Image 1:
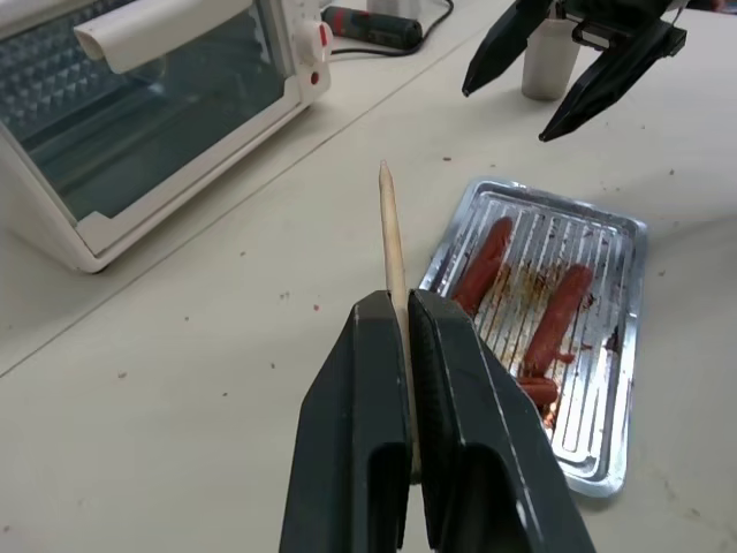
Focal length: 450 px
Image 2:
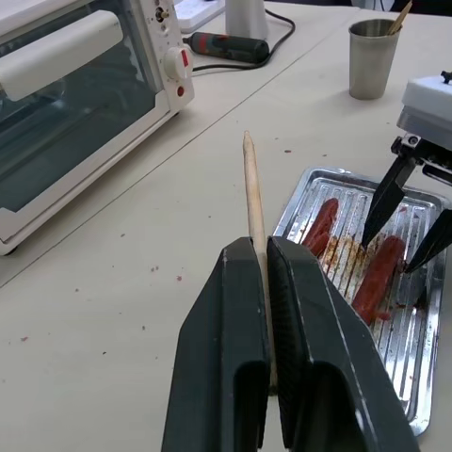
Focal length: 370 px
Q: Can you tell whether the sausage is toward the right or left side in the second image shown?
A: Right.
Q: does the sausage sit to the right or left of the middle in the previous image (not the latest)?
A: Right.
